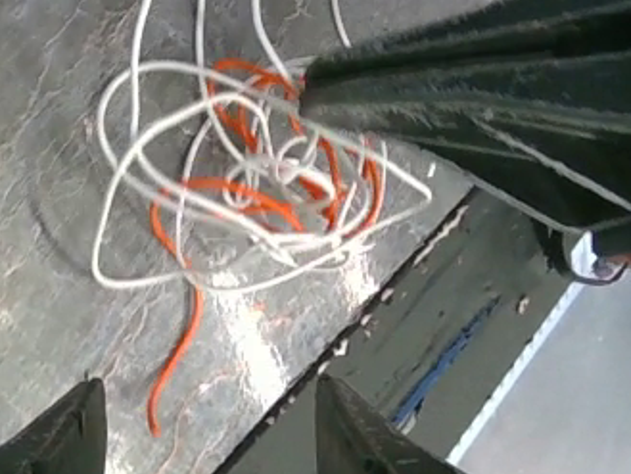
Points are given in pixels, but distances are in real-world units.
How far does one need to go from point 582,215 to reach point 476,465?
0.243m

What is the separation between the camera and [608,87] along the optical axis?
14.6 centimetres

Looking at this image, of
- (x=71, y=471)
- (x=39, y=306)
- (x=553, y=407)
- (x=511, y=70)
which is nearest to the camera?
(x=71, y=471)

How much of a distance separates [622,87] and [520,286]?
26.2cm

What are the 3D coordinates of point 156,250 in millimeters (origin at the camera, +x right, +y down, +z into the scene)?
(-45, 4, 208)

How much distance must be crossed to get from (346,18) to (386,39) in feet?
0.279

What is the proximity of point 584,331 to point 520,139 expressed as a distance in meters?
0.347

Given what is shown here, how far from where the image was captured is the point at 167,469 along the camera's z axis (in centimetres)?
22.7

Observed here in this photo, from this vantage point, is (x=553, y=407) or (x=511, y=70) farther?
(x=553, y=407)

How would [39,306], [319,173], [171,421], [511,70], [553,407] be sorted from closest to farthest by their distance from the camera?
[511,70] < [39,306] < [171,421] < [319,173] < [553,407]

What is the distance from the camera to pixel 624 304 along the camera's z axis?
53.1 cm

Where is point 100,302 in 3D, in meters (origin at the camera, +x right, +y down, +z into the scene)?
(-0.058, 0.017, 0.196)

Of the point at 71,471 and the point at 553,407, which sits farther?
the point at 553,407

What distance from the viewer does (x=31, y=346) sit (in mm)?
181

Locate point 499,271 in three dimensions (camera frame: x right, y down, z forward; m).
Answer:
(0.087, 0.017, 0.374)

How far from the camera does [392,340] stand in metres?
0.314

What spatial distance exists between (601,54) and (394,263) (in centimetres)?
15.2

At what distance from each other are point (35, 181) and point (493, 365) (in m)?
0.279

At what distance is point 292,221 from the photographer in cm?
24.9

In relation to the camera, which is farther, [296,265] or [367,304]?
[367,304]

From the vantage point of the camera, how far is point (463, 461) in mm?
386

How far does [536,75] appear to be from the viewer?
15.3 centimetres

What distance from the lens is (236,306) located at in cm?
23.8
